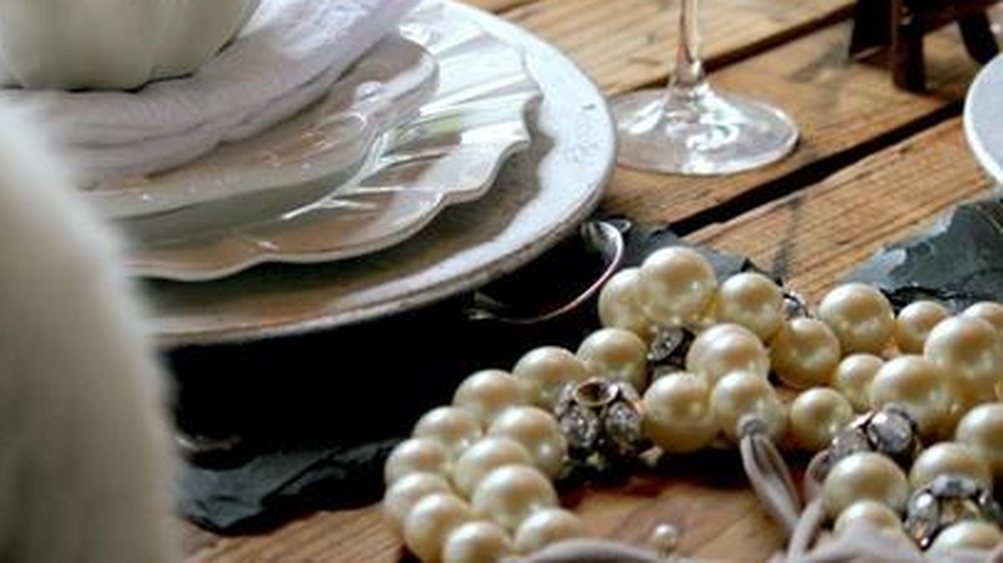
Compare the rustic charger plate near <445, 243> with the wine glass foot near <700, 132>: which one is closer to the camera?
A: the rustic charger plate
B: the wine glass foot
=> A
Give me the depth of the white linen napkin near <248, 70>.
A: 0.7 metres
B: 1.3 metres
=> B
